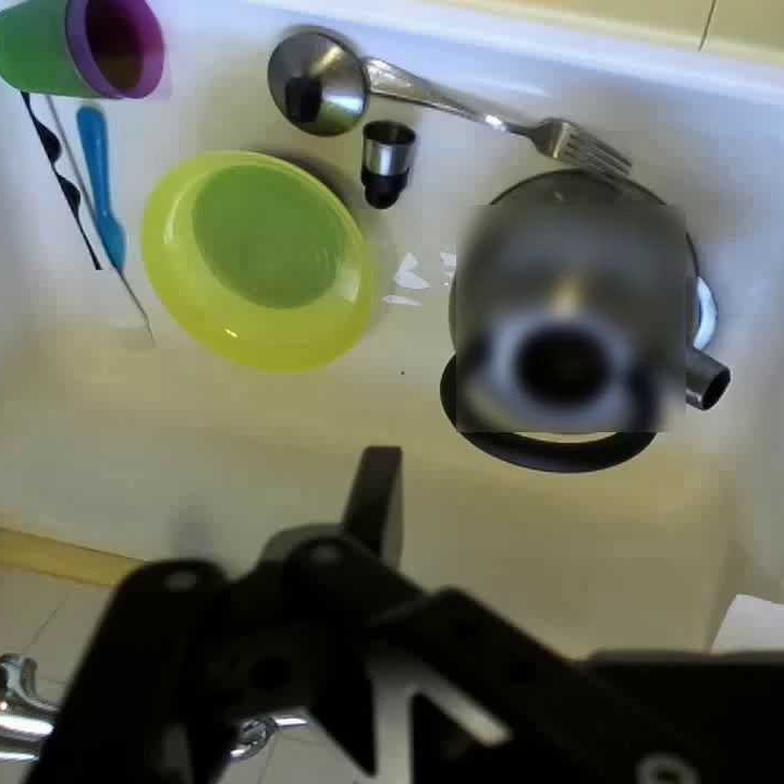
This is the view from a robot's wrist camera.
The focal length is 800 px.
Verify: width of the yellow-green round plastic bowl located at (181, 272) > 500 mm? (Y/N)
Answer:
N.
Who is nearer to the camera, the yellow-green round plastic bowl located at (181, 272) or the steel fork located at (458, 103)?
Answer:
The steel fork.
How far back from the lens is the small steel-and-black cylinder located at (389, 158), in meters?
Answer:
0.566 m.
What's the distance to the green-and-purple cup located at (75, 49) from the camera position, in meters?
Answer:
0.535 m.
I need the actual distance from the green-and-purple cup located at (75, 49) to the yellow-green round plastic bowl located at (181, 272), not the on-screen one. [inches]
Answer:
6.8 in.
